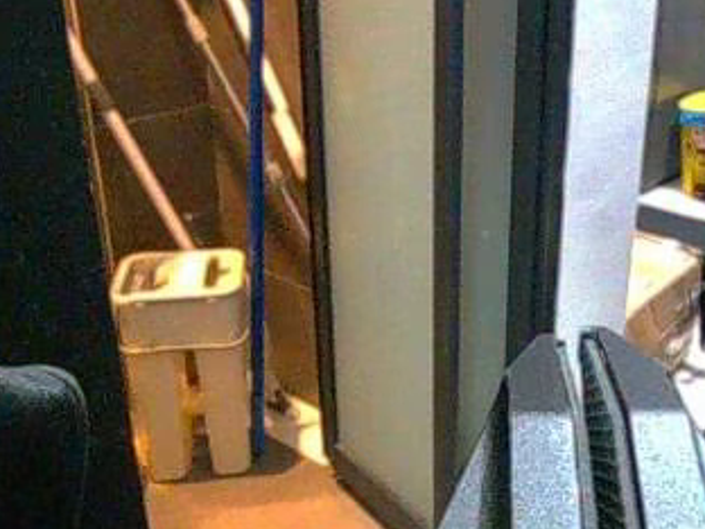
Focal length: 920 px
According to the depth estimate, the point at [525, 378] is 3.4 inches from the camera.
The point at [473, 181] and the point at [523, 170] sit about 2.8 inches from each other.
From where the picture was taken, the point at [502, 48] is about 38.9 inches away.
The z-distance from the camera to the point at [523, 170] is 40.9 inches.
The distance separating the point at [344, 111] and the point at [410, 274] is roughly 7.9 inches.
